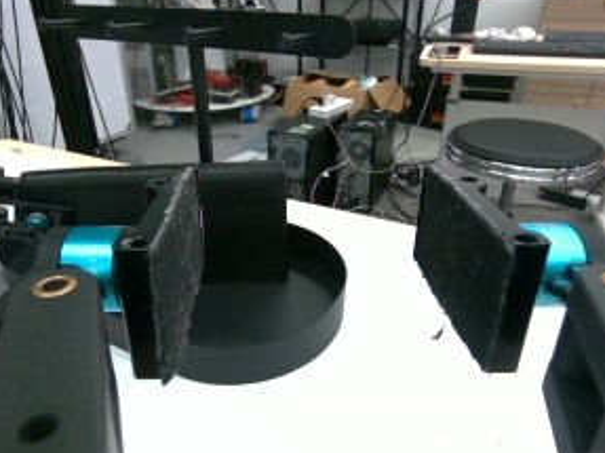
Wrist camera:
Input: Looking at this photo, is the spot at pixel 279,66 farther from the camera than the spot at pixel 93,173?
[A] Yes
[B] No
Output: [A] Yes
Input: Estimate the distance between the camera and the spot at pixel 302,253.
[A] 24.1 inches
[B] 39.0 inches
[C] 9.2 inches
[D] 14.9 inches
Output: [D] 14.9 inches
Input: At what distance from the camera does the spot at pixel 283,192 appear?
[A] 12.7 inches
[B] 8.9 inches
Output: [A] 12.7 inches
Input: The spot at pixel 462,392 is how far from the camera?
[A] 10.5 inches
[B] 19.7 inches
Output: [A] 10.5 inches
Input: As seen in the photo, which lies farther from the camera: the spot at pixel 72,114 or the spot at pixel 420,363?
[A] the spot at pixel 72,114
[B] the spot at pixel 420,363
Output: [A] the spot at pixel 72,114
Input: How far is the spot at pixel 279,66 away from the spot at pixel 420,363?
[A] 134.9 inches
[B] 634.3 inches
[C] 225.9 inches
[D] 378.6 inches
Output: [A] 134.9 inches
